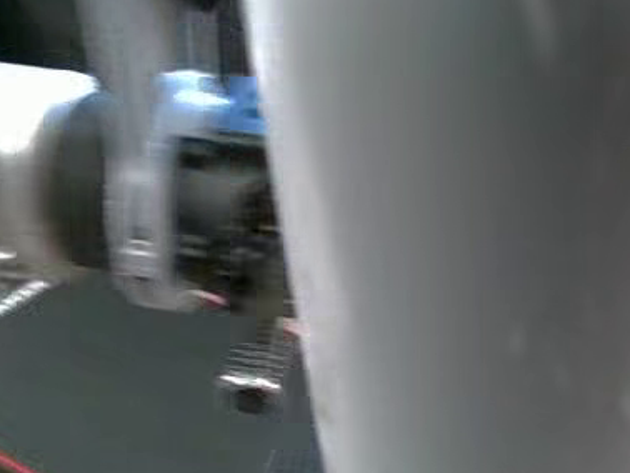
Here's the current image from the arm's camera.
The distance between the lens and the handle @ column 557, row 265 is 63 millimeters.
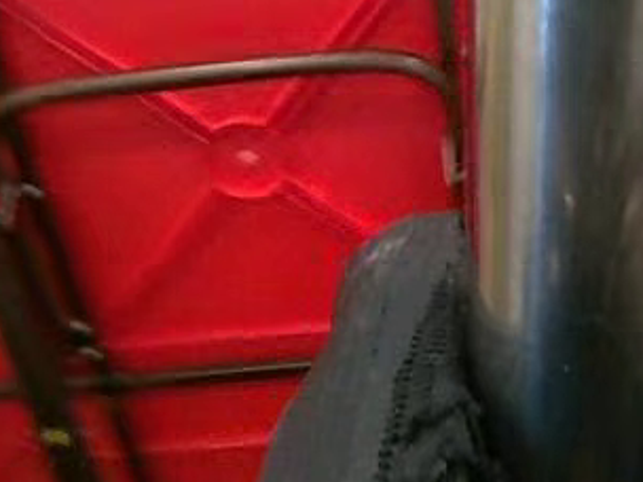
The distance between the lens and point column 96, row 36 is 672 millimeters.
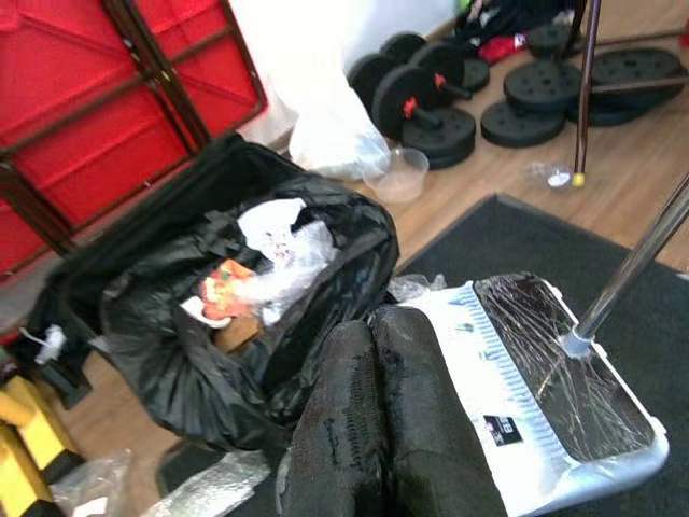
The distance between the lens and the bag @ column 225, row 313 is 808 millimeters.
